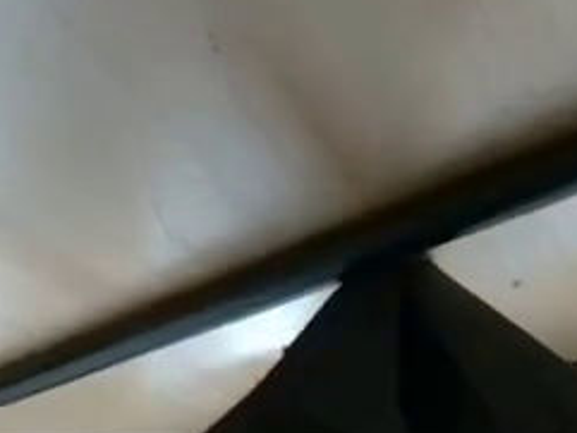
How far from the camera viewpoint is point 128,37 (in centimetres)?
6.3

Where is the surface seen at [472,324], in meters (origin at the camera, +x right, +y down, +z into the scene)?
(0.019, 0.011, 0.081)

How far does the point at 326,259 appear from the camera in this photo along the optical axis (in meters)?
0.094

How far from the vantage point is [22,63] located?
64mm

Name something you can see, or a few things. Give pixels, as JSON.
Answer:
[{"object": "single makeup brush", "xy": [496, 209]}]

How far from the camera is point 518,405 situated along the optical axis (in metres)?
0.065

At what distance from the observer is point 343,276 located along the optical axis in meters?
0.095

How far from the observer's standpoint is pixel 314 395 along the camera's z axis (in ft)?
0.217

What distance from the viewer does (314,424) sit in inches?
2.44

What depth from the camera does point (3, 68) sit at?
0.211ft

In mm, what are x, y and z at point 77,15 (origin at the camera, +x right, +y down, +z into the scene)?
(-16, -16, 60)
